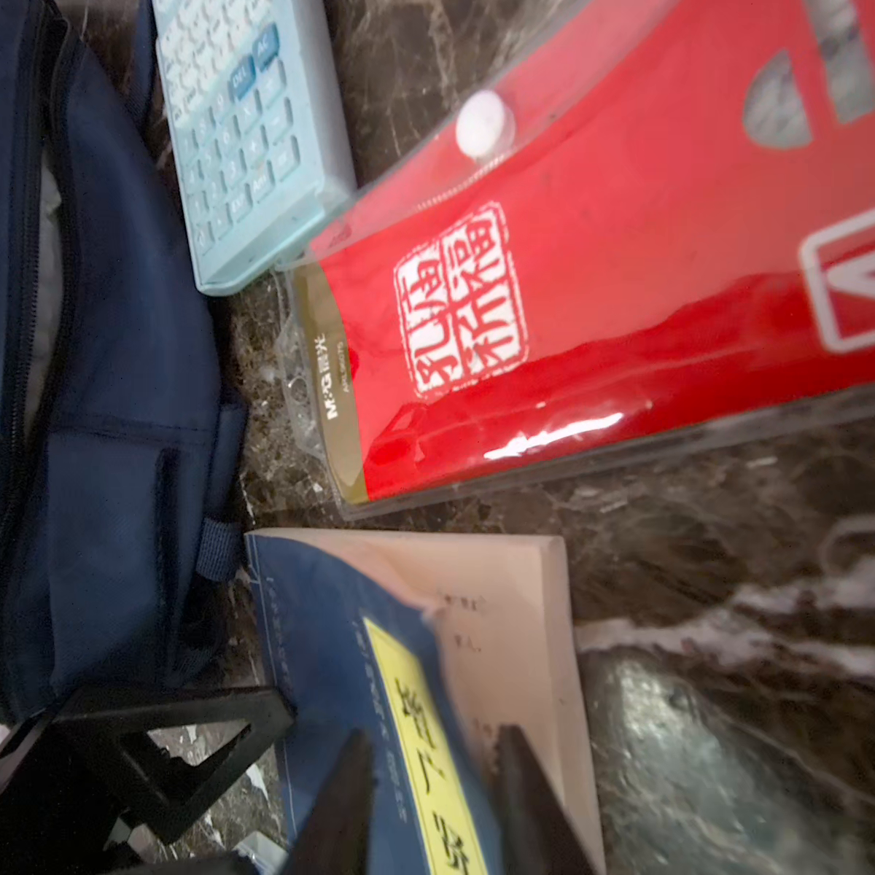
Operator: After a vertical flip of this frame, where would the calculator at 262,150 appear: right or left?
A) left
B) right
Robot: A
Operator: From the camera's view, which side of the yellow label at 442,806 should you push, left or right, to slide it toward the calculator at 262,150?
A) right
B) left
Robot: A
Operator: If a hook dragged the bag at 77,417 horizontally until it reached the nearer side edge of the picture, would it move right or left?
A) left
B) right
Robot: A
